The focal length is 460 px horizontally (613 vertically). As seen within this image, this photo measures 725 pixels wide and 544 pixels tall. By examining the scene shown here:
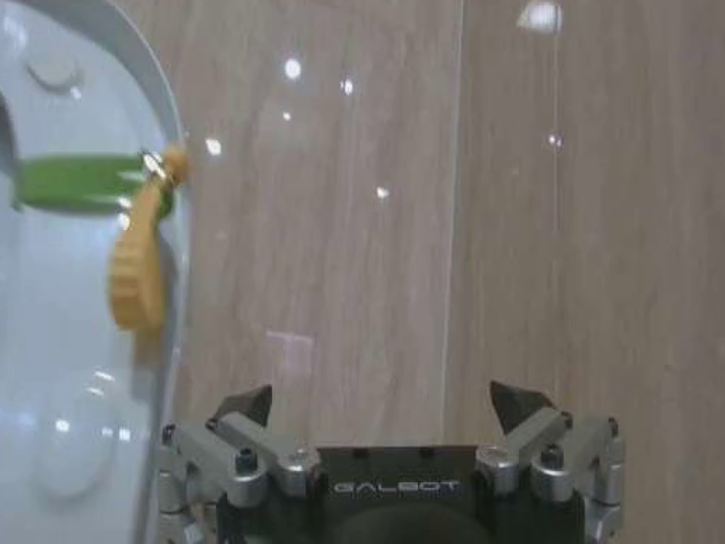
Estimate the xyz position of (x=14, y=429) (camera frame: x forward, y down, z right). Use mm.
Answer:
(215, 55, -162)

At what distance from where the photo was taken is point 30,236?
0.842 ft

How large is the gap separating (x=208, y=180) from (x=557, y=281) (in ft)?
1.39

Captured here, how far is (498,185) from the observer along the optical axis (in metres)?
0.51

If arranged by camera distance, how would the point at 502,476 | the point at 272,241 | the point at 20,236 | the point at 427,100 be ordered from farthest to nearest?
the point at 427,100 > the point at 272,241 > the point at 20,236 > the point at 502,476

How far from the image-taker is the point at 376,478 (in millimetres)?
127

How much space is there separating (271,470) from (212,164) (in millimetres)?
510

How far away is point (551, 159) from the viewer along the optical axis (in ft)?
1.35

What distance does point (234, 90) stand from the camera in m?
0.60

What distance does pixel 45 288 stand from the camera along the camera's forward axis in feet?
0.81

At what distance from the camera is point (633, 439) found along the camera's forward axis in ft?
0.92

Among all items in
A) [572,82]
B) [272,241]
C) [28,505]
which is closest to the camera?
[28,505]

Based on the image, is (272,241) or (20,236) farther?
(272,241)

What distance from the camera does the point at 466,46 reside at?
0.66 metres

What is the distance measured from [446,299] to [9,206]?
0.47m

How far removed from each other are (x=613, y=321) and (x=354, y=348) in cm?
33.1

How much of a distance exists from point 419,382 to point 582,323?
273mm

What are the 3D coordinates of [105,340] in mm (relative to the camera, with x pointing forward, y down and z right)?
(237, 26, -132)

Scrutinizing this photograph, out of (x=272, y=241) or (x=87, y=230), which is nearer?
(x=87, y=230)

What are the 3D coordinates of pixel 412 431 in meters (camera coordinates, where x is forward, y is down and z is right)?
(0.576, 0.149, 0.064)

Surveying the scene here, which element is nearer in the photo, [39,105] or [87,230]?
[87,230]

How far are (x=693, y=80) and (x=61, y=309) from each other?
0.38 metres

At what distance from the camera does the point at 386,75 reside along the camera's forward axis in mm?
649
